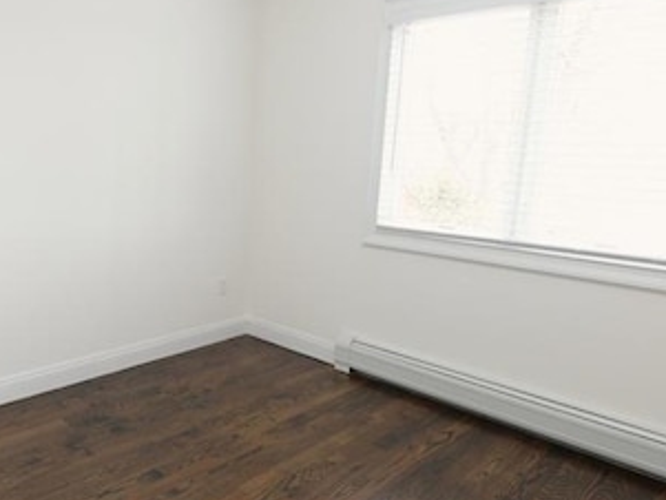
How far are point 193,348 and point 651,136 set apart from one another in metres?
2.82

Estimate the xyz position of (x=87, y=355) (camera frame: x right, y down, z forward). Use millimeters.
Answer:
(-1465, 626, 3278)

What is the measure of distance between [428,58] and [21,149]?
89.2 inches

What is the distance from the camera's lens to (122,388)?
10.6ft

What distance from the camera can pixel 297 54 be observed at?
3.90 meters

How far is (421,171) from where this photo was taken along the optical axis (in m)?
3.55

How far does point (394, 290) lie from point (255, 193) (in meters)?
1.28

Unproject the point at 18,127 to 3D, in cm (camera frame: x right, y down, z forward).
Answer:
(-159, -62, 274)

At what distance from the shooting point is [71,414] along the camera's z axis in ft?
9.28

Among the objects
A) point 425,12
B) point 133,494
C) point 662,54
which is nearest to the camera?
point 133,494

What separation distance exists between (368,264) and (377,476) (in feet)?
4.71

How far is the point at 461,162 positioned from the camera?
11.2ft

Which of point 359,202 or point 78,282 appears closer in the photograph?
point 78,282

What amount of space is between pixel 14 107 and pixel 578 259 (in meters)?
2.83

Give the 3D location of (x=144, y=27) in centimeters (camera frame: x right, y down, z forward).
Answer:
(-111, -129, 331)

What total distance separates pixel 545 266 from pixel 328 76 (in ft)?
5.64

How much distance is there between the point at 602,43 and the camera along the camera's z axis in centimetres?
294

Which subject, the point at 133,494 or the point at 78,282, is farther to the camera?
the point at 78,282

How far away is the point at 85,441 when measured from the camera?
2596mm

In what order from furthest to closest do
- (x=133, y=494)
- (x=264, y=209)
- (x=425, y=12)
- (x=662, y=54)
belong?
(x=264, y=209)
(x=425, y=12)
(x=662, y=54)
(x=133, y=494)

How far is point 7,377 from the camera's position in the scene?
2.86 metres

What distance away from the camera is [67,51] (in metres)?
2.91

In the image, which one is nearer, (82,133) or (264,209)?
(82,133)
